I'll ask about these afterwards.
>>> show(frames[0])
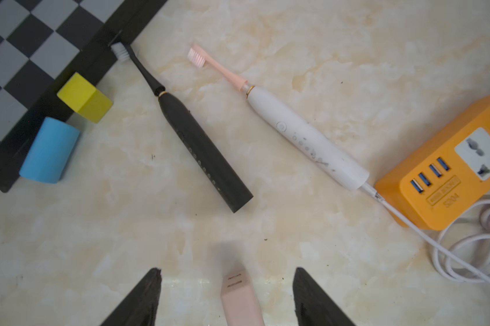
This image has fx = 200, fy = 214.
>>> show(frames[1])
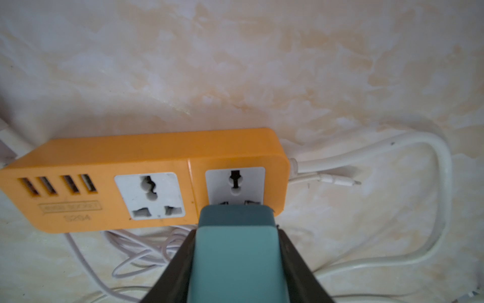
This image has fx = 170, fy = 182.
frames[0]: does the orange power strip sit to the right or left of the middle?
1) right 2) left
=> 1) right
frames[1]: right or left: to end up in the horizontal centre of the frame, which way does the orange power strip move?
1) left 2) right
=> 2) right
